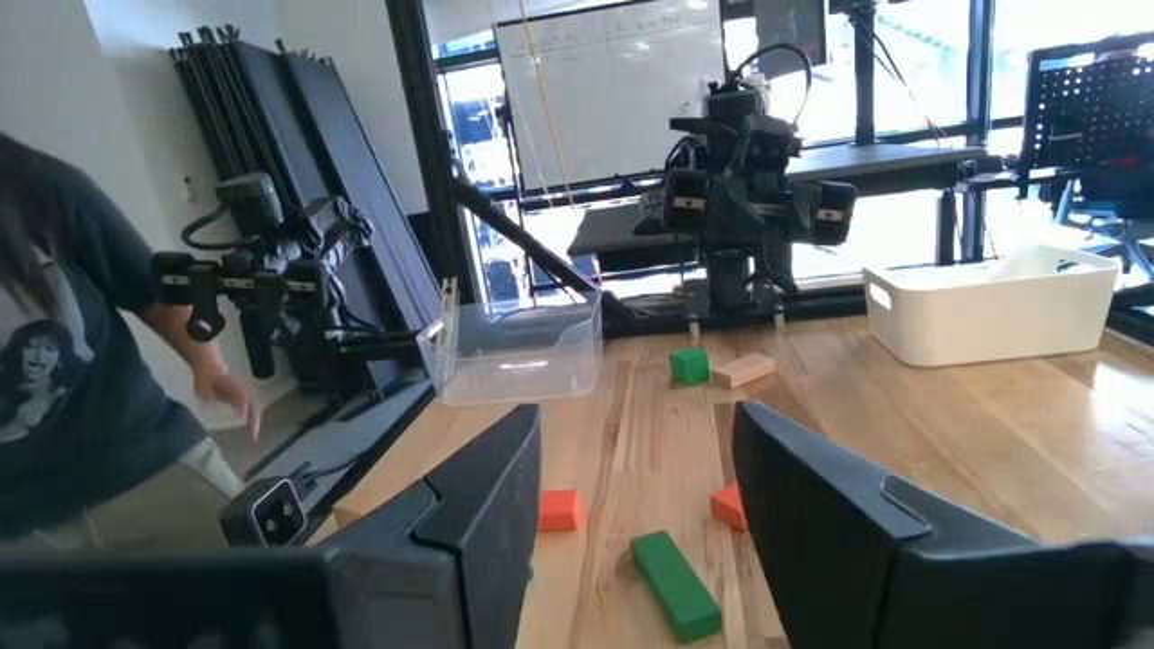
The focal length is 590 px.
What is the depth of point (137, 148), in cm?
225.7
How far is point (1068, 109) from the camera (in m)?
1.998
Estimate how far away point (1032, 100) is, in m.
2.012
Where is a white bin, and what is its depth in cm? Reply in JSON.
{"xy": [1016, 307], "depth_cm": 54.6}
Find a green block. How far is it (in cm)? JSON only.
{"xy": [691, 610], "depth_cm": 31.2}
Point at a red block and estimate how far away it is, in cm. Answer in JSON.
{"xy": [559, 502], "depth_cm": 42.1}
